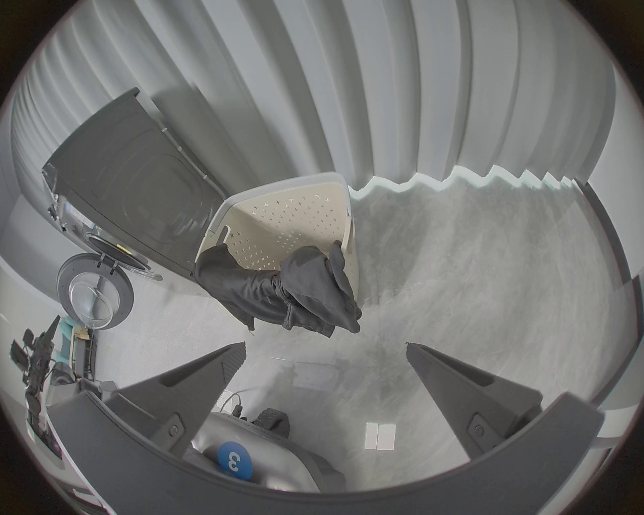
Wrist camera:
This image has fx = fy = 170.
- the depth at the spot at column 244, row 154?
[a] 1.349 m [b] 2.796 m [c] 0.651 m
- [c]
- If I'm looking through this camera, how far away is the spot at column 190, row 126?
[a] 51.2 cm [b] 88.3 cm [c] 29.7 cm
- [a]
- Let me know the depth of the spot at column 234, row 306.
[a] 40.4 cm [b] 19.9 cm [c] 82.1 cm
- [a]
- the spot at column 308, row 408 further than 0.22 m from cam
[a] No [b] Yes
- [b]
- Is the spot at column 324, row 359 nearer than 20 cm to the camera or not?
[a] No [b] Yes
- [a]
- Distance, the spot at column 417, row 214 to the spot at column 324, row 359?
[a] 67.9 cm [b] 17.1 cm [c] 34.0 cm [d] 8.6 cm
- [a]
